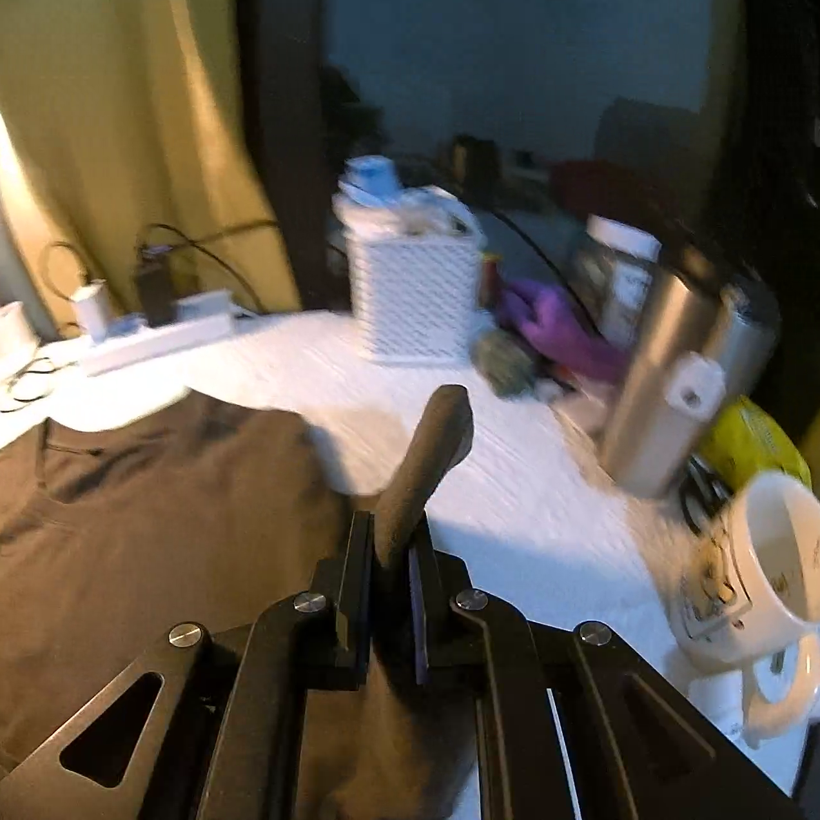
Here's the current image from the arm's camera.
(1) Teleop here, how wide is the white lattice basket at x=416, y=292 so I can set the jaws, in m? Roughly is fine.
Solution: 0.10 meters
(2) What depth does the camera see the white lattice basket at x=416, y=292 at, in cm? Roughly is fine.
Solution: 29 centimeters
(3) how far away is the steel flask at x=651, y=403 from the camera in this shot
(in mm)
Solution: 182 millimeters
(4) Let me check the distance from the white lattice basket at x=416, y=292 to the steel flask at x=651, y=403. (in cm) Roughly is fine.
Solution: 19 centimeters
